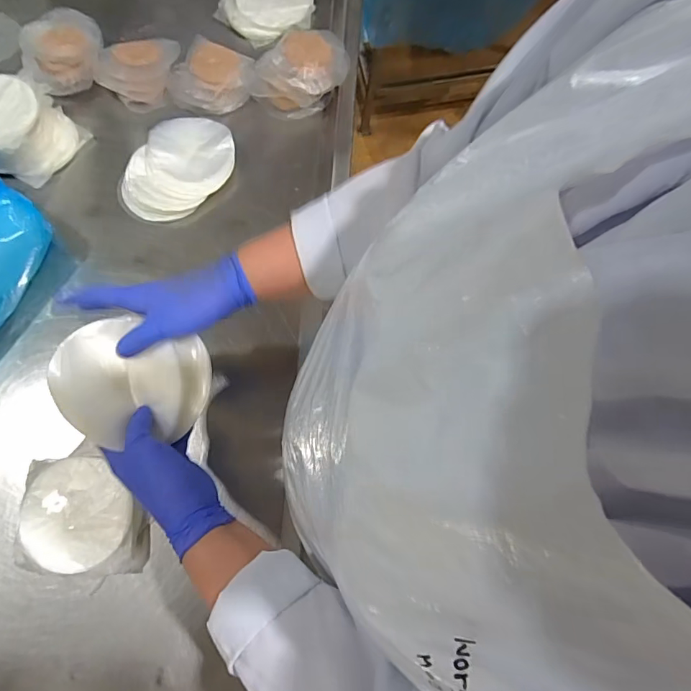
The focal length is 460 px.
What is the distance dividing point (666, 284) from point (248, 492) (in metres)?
0.555

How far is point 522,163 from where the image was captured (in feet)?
0.685

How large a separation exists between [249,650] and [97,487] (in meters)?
0.304

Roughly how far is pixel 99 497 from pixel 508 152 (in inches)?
20.53

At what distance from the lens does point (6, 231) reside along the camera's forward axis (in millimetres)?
526

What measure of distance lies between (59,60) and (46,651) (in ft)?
2.696

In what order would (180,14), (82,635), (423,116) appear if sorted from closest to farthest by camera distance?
(82,635)
(180,14)
(423,116)

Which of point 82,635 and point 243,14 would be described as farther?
point 243,14

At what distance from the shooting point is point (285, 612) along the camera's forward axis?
0.313m

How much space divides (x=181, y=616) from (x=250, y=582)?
0.246 m

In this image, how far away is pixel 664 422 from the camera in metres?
0.142

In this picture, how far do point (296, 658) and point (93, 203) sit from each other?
655 millimetres

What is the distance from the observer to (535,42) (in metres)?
0.299

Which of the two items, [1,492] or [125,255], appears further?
[125,255]

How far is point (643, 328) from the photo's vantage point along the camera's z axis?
5.87 inches

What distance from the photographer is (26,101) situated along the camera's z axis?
0.613 m

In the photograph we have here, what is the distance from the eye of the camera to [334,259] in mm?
415

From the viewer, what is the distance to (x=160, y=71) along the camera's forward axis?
0.704m

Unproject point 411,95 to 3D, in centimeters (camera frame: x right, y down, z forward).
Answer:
(20.3, -86.3, 169.4)

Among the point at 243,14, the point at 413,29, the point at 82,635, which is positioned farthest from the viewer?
the point at 413,29

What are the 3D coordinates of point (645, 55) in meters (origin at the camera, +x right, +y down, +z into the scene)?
(0.107, -0.105, 0.192)

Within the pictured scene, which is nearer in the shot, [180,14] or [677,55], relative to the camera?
[677,55]

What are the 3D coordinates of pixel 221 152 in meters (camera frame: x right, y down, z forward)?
(-0.188, -0.277, 0.660)
